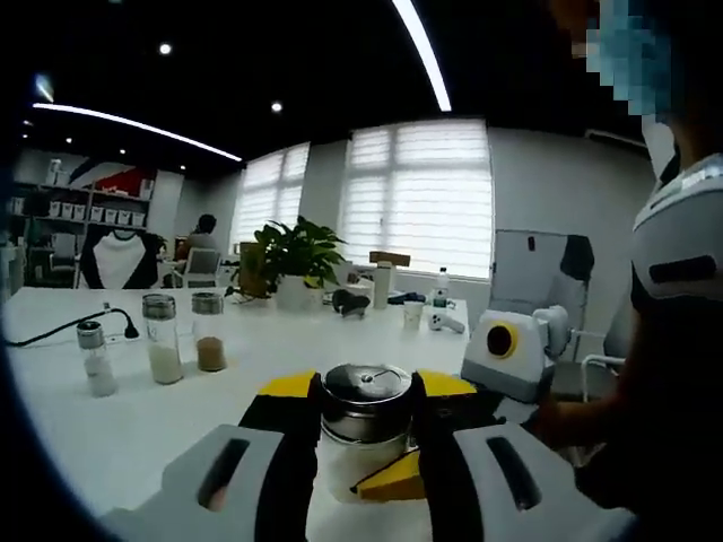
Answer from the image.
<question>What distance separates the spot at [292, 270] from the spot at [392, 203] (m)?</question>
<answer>About 1.80 m</answer>
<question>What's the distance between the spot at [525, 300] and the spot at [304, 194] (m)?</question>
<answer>About 2.79 m</answer>
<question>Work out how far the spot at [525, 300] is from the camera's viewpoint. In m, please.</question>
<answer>About 1.60 m</answer>
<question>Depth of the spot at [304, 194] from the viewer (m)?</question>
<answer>About 2.94 m</answer>
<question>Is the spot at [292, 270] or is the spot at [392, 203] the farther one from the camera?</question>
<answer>The spot at [392, 203]</answer>
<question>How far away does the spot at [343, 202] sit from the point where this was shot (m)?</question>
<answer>About 2.69 m</answer>
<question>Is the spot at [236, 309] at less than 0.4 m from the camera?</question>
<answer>Nope</answer>
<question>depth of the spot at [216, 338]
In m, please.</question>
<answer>About 0.31 m</answer>
